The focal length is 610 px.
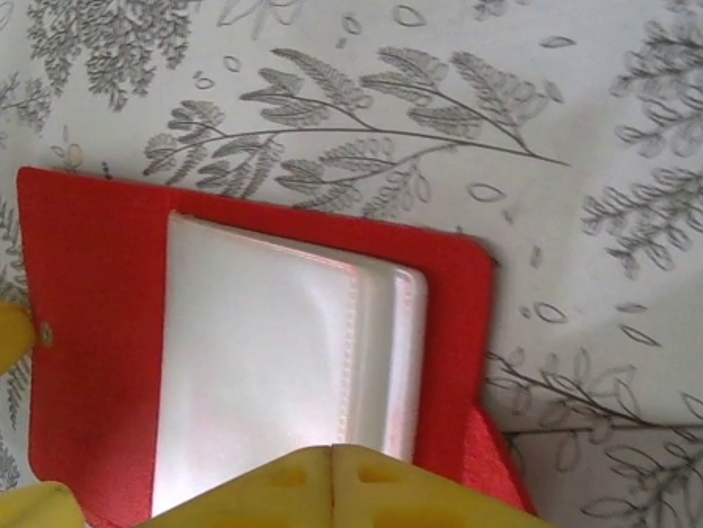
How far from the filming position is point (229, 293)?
0.138 meters

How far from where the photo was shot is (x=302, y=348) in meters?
0.127

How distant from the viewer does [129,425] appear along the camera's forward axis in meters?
0.174

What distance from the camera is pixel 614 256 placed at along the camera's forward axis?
9.9 cm

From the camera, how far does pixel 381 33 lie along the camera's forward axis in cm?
11.9

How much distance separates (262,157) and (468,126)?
0.051 metres

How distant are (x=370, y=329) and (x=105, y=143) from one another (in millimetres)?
106

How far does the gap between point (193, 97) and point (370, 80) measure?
53 mm

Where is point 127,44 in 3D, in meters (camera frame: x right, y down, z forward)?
(-0.062, -0.061, 0.165)

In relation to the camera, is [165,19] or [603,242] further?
[165,19]

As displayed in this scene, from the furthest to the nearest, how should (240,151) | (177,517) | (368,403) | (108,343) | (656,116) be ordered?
(108,343), (240,151), (368,403), (656,116), (177,517)

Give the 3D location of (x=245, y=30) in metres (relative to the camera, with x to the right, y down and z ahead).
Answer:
(-0.025, -0.054, 0.139)

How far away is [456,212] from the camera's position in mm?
114

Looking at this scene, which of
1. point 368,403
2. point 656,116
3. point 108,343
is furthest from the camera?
point 108,343

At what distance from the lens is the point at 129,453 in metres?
0.175

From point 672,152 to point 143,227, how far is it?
125mm

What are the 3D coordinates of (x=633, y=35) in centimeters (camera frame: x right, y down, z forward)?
(4.3, -3.5, 9.4)

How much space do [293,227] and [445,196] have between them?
0.035m

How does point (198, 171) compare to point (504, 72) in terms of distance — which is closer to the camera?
point (504, 72)

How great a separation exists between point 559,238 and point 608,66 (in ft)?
0.093

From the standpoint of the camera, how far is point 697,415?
94 millimetres

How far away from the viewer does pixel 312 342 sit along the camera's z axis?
0.411 feet

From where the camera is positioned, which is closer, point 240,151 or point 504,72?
point 504,72
